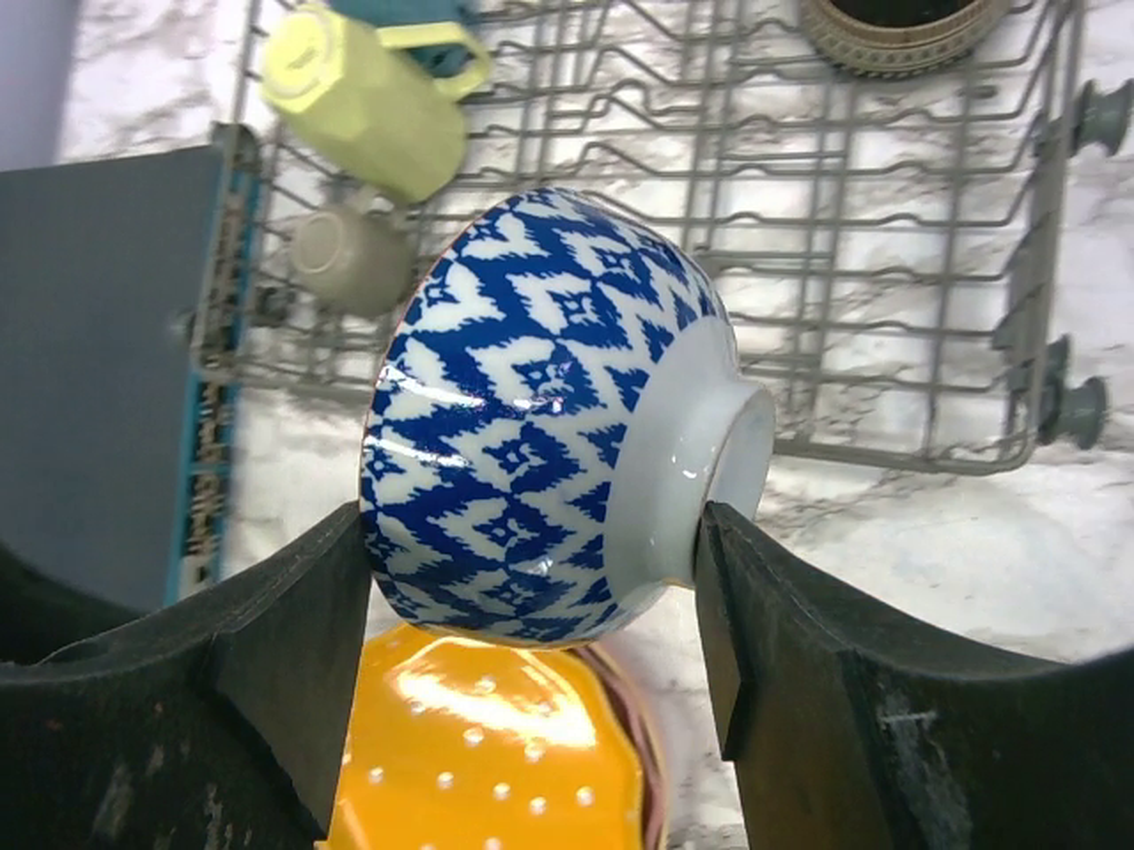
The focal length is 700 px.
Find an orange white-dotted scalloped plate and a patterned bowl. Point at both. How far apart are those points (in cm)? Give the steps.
Orange white-dotted scalloped plate: pixel (486, 748), depth ≈ 38.0 cm
Patterned bowl: pixel (564, 408), depth ≈ 12.3 cm
Difference across the image ≈ 18.5 cm
Depth difference = 38.0 - 12.3 = 25.7 cm
Distance = √(difference across the image² + depth difference²) = √(18.5² + 25.7²) = 31.7 cm
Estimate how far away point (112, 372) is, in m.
0.507
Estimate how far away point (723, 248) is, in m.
0.410
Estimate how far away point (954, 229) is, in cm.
36.7
